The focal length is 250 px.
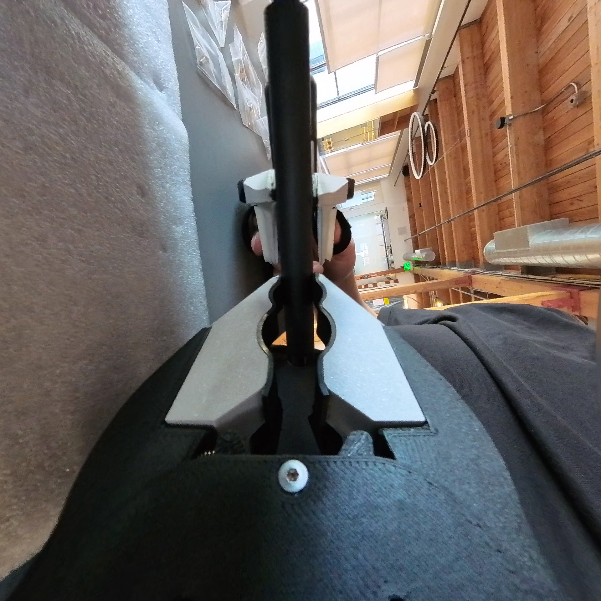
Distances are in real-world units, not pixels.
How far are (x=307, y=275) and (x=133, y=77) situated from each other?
124mm

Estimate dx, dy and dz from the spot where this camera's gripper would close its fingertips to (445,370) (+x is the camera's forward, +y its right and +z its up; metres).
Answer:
(0.071, 0.130, -0.077)

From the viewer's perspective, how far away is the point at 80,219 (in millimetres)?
86

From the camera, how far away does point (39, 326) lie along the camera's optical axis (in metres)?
0.071

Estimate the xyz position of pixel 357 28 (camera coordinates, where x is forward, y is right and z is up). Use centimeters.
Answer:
(377.6, 85.1, 408.1)

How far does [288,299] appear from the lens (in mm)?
128

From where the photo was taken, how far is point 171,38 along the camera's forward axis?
153 millimetres

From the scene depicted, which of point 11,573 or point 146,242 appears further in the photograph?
point 146,242

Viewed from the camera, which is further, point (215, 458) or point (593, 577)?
point (593, 577)

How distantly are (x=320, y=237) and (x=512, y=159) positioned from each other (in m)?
4.375

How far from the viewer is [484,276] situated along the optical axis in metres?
3.910

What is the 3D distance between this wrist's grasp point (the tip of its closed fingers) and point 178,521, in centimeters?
12.2

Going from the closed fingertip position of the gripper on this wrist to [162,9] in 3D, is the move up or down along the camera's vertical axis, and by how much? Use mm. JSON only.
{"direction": "up", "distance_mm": 157}

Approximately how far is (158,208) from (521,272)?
4.288 meters

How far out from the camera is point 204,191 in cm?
16.8

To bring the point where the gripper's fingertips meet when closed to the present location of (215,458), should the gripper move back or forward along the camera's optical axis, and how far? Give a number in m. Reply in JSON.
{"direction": "back", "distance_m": 0.100}

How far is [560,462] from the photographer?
0.159 m

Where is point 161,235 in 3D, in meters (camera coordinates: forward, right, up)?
(0.121, -0.067, 0.031)

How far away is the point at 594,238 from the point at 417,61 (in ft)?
16.055

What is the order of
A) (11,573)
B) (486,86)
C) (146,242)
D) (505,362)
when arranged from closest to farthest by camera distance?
(11,573), (146,242), (505,362), (486,86)

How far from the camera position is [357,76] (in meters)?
4.927

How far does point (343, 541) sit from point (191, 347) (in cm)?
6.7

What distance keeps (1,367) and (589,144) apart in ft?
13.505

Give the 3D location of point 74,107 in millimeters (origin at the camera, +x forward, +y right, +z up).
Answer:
(90, -81, 69)

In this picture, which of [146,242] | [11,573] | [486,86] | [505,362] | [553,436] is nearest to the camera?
[11,573]

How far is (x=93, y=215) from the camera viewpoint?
91mm

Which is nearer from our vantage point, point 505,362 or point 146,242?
point 146,242
